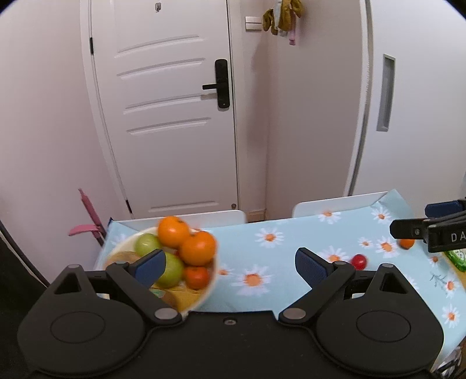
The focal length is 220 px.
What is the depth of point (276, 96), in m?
0.95
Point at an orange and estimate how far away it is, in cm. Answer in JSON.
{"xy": [174, 231], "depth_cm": 34.0}
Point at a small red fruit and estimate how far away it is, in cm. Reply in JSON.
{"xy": [358, 261], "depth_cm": 31.3}
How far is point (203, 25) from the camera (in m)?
0.84
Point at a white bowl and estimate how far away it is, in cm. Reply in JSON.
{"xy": [127, 245], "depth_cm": 36.7}
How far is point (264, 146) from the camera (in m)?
1.27
